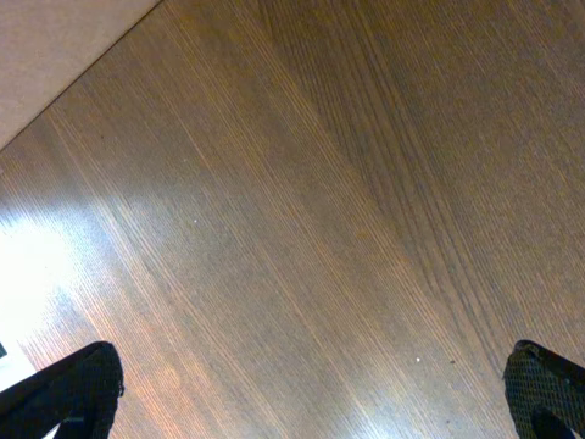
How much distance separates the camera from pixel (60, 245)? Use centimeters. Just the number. 37.9
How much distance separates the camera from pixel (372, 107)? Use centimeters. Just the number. 28.1
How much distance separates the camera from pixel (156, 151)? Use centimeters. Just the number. 33.5
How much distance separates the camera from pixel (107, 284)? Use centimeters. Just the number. 37.0
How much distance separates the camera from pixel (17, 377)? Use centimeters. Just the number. 42.2
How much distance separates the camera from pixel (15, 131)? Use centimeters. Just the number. 36.1
